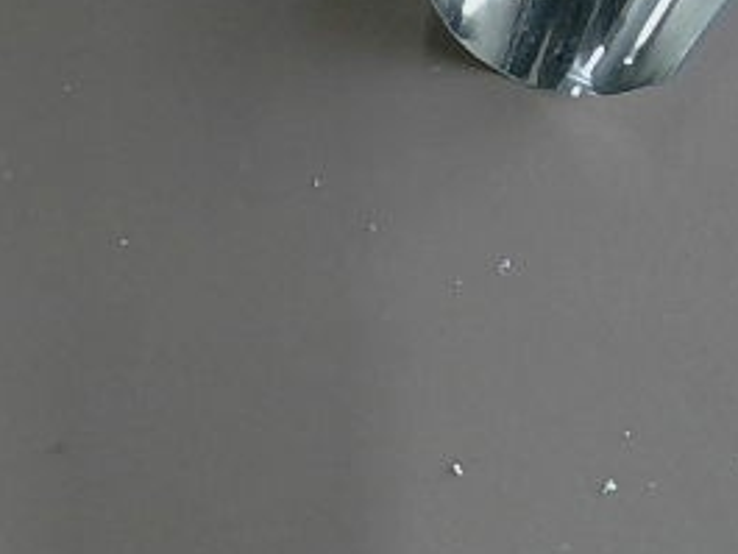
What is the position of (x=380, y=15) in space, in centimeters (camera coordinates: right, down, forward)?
(0.3, -6.9, 33.4)

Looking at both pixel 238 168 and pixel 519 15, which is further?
pixel 238 168

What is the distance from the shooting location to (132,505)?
0.35 m

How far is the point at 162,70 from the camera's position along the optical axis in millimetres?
340

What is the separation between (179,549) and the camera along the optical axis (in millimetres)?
346

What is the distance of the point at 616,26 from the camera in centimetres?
30.9

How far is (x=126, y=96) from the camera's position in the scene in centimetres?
34.2

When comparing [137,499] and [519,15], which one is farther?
[137,499]

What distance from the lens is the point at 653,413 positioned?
331 millimetres

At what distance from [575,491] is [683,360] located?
0.144ft

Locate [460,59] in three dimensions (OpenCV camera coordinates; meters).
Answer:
(0.024, -0.057, 0.332)

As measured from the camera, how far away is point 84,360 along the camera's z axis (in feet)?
1.14

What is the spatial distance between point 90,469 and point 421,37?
14.4 cm

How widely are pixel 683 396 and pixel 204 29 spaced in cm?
15.7

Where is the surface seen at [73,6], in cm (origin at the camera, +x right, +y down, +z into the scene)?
(-7.9, -7.2, 34.2)

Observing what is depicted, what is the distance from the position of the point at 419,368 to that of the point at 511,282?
0.108 ft

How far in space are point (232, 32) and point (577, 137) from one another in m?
0.10

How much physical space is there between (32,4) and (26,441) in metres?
0.12

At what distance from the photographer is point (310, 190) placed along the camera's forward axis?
338mm

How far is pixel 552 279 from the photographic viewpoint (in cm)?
33.2

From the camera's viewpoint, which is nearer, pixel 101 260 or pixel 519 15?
pixel 519 15
